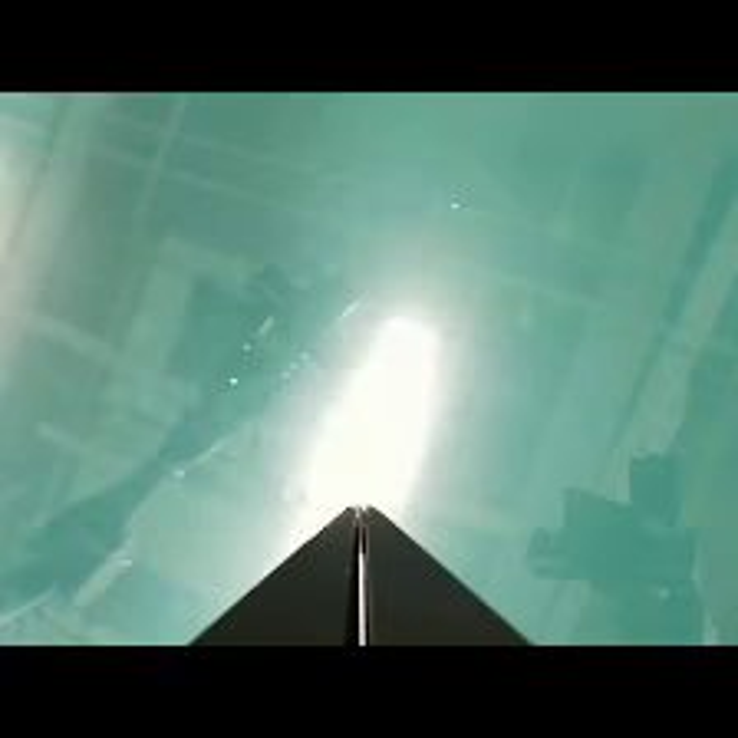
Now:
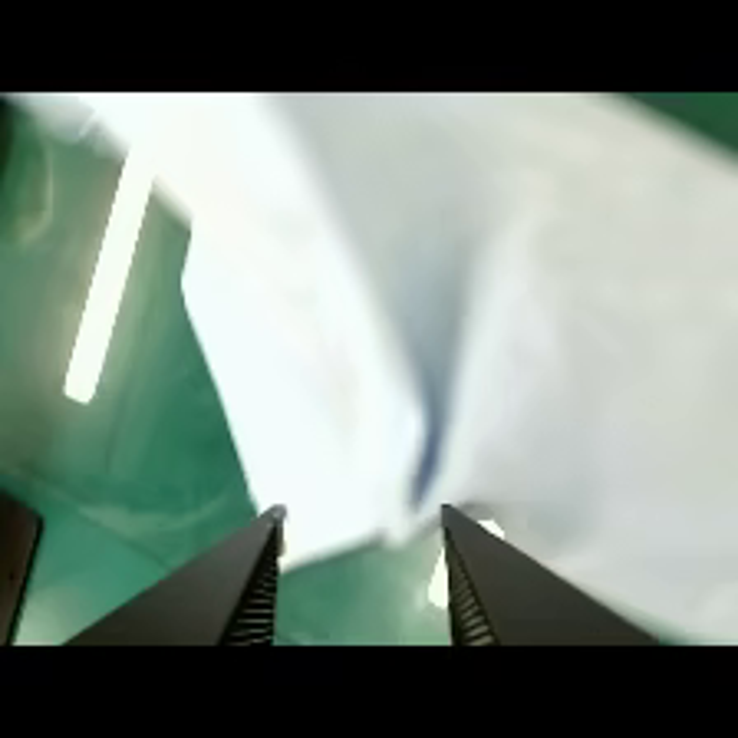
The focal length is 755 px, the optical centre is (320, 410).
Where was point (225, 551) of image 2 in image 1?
on the gripper
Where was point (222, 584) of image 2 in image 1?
on the gripper
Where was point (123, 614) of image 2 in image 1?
on the gripper
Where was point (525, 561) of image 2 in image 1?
on the gripper
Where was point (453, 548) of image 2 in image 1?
on the gripper
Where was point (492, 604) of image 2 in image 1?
on the gripper
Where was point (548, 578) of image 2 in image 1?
on the gripper
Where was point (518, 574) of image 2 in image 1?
on the gripper
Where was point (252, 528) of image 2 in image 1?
on the gripper
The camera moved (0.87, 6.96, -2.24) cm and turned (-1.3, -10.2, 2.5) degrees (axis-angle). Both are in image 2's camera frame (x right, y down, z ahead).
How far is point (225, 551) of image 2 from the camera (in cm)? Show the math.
Same point in image 1: it moves with the camera, so can't triangulate
Estimated depth ≈ 13.8 cm
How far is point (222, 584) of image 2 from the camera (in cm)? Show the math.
Same point in image 1: it moves with the camera, so can't triangulate
Estimated depth ≈ 12.4 cm
